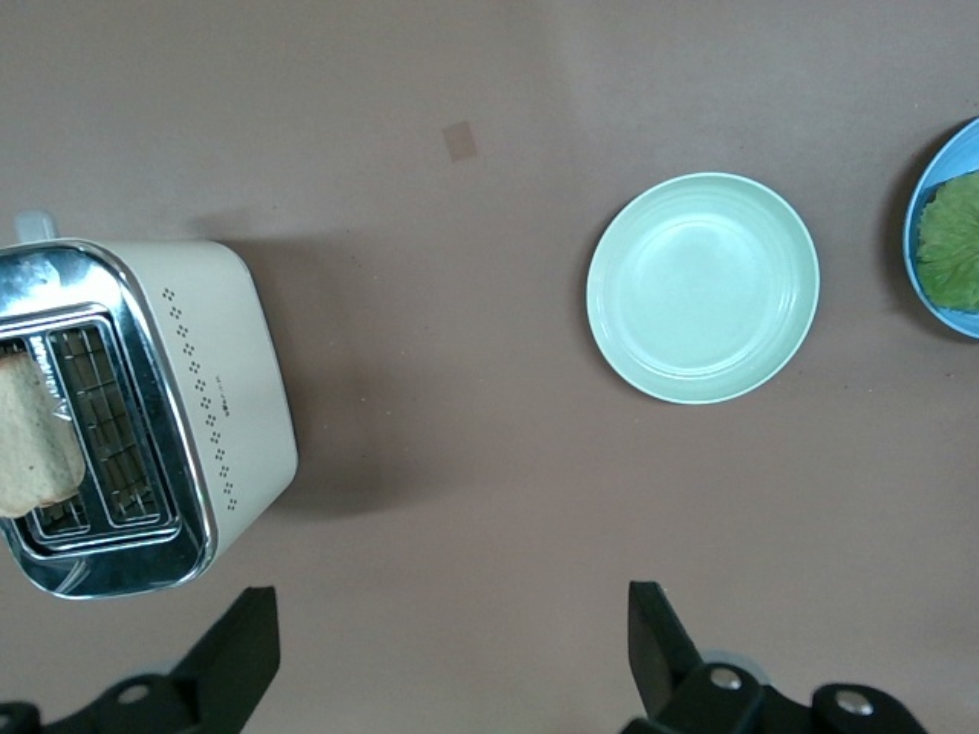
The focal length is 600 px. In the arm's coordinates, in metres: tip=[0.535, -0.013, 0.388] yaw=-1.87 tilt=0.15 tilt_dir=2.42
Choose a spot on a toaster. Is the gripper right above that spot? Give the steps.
Toaster: pixel (147, 340)
Going straight down, the gripper lands at: (509, 344)
Gap right in the image ≈ -0.225 m
Gap up in the image ≈ 0.037 m
Image right, in the arm's axes = (cos(yaw), sin(yaw)) = (cos(-1.87), sin(-1.87)) = (-0.295, -0.956)
Image up, in the arm's axes = (-sin(yaw), cos(yaw)) = (0.956, -0.295)
Move = gap right × image right + gap up × image up = -0.225 × (-0.295, -0.956) + 0.037 × (0.956, -0.295) = (0.102, 0.204) m
New position = tip + move = (0.535, -0.013) + (0.102, 0.204) = (0.637, 0.191) m
Length of the move = √(0.102² + 0.204²) = 0.228 m
Lined up (within 0.02 m)? 0.228 ≥ 0.02, so no
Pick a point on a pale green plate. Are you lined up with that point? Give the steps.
Pale green plate: pixel (705, 268)
Going straight down, the gripper lands at: (509, 344)
Gap right in the image ≈ 0.174 m
Gap up in the image ≈ 0.067 m
Image right, in the arm's axes = (cos(yaw), sin(yaw)) = (cos(-1.87), sin(-1.87)) = (-0.295, -0.956)
Image up, in the arm's axes = (-sin(yaw), cos(yaw)) = (0.956, -0.295)
Move = gap right × image right + gap up × image up = 0.174 × (-0.295, -0.956) + 0.067 × (0.956, -0.295) = (0.013, -0.186) m
New position = tip + move = (0.535, -0.013) + (0.013, -0.186) = (0.548, -0.199) m
Length of the move = √(0.013² + (-0.186)²) = 0.186 m
Lined up (within 0.02 m)? 0.186 ≥ 0.02, so no
